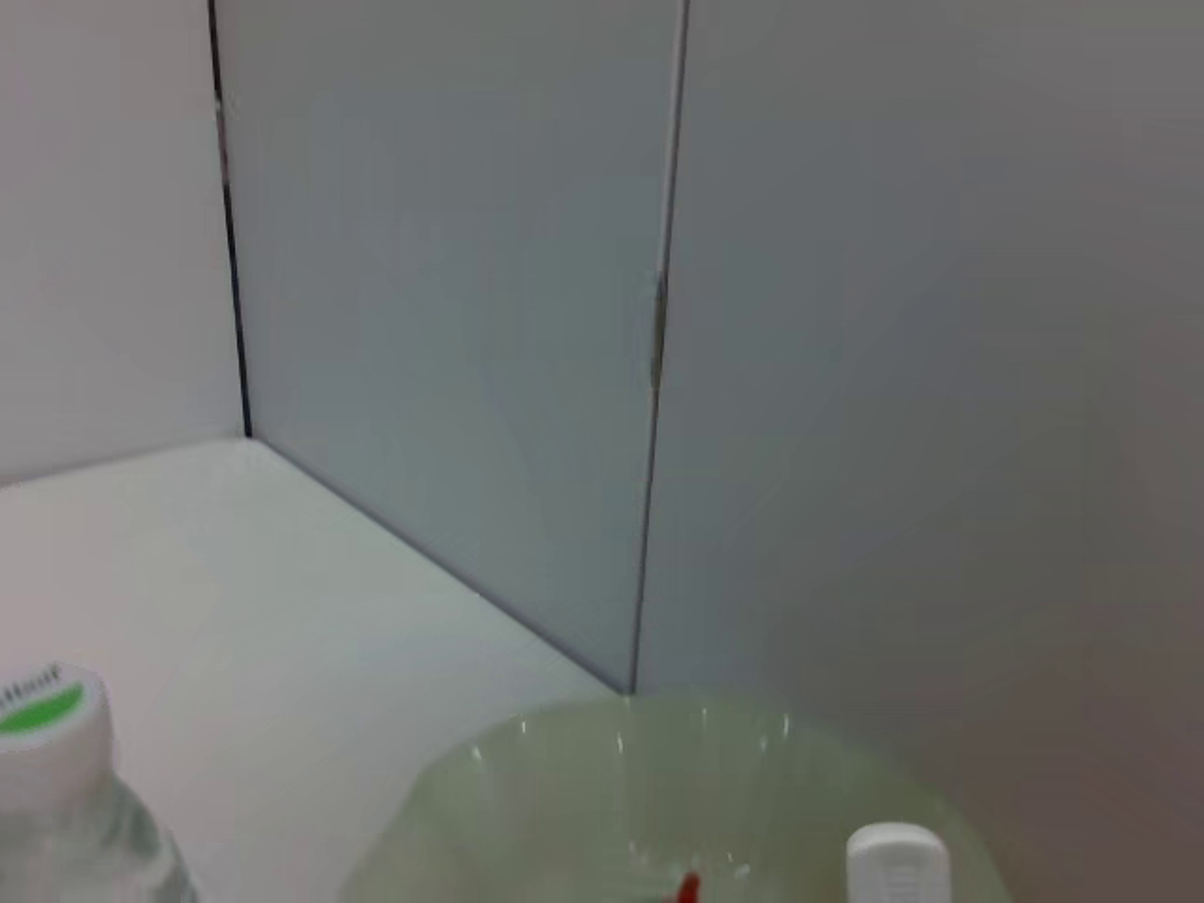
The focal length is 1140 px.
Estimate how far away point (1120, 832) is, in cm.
37.2
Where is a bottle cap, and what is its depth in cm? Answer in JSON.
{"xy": [57, 723], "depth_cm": 23.7}
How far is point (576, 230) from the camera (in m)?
0.502
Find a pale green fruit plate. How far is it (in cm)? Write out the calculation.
Pixel: (595, 800)
Opposite edges: (409, 800), (941, 800)
Apparent size = 941 - 409 = 532 px
True size ~ 18.9 cm
Distance from the camera = focal length * true size / apparent size = 1140 * 18.9 / 532 = 40.5 cm
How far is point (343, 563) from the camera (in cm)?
65.8
